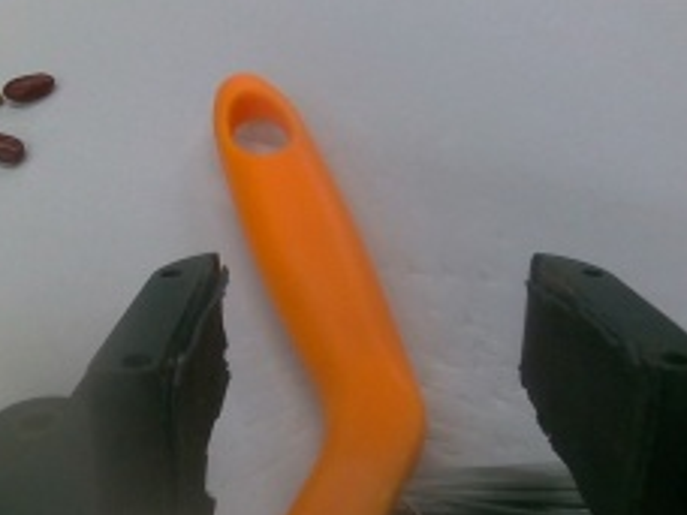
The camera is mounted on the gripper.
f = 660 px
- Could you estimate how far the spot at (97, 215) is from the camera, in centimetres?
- 16.9 cm
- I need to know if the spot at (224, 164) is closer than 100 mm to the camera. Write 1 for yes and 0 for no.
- 0
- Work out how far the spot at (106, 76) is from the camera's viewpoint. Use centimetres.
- 20.1 cm
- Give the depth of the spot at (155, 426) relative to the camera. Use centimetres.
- 7.0 cm
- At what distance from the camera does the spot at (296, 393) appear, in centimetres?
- 14.0 cm
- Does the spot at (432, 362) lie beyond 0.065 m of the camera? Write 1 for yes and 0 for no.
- 1
